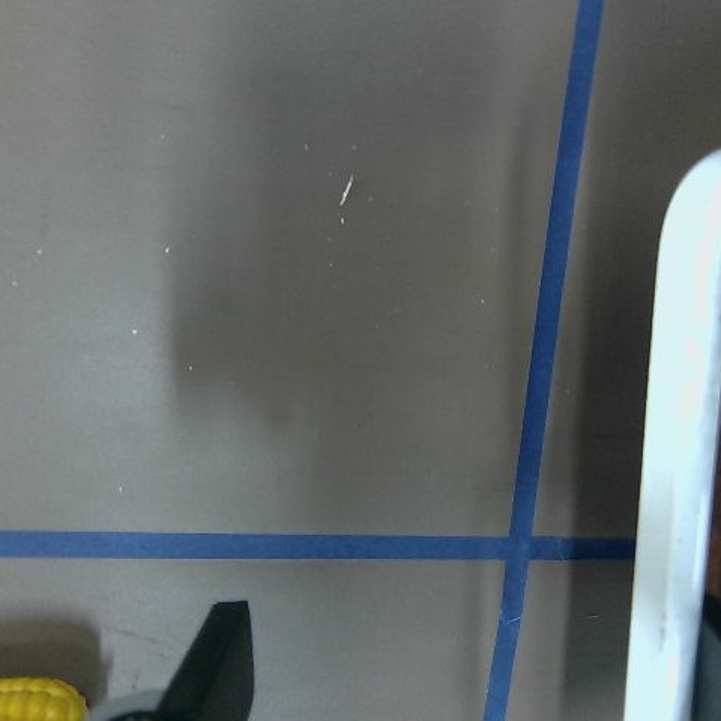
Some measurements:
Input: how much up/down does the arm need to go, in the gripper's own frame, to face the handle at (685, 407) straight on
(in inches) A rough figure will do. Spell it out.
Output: Up by two inches
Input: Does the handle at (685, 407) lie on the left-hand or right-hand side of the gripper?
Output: Right
